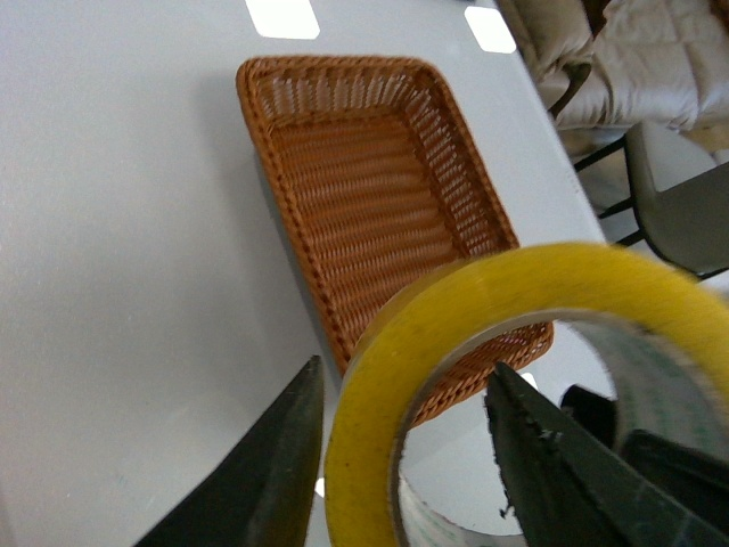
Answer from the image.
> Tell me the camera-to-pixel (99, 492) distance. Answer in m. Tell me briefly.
I'd estimate 0.303 metres.
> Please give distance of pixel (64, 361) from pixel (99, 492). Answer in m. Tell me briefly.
Around 0.094 metres, point to point.
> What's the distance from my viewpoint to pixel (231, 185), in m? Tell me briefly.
Around 0.423 metres.
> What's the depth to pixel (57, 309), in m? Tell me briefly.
Approximately 0.329 metres.
